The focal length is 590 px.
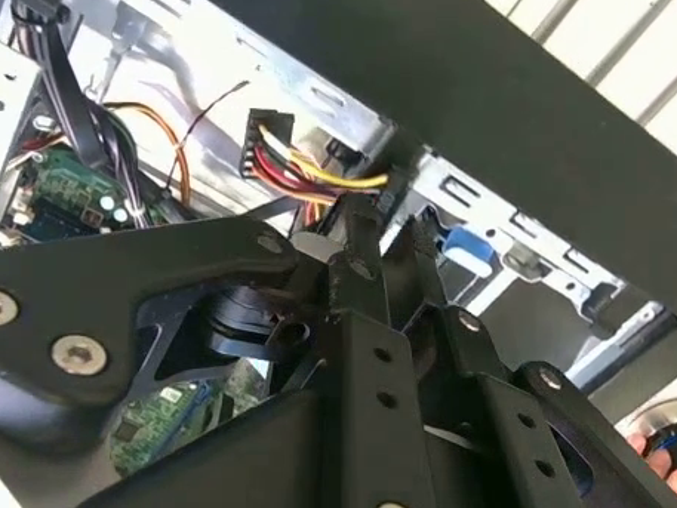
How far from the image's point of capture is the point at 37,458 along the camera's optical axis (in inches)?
2.56

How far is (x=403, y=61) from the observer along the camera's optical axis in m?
0.146

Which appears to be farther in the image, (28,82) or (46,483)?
(28,82)

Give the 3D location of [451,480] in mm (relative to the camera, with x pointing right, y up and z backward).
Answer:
(16, -32, -82)

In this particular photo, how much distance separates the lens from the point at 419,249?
5.77 inches

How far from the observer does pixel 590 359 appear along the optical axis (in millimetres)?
201

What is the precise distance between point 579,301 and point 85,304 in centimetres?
16.8

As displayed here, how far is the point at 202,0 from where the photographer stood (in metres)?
0.142

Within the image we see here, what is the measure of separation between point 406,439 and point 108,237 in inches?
2.11

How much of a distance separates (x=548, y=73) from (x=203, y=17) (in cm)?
8.6

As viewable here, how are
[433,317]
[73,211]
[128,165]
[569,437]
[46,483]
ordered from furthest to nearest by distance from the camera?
[73,211]
[128,165]
[433,317]
[569,437]
[46,483]

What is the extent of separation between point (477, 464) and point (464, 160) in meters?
0.091

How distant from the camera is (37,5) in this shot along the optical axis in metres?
0.144

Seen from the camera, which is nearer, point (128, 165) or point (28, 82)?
point (28, 82)

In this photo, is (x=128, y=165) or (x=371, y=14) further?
(x=128, y=165)

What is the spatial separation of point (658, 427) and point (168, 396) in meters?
0.364

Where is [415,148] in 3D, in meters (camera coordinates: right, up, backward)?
(0.021, 0.029, -0.161)

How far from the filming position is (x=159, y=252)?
0.093 m

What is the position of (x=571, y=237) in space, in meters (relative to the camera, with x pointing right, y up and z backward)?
(0.067, 0.005, -0.170)

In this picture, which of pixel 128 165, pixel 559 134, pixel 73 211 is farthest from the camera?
pixel 73 211

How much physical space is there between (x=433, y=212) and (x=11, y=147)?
13.1 centimetres

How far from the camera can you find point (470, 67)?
14.6 cm

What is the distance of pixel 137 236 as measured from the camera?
0.310 ft
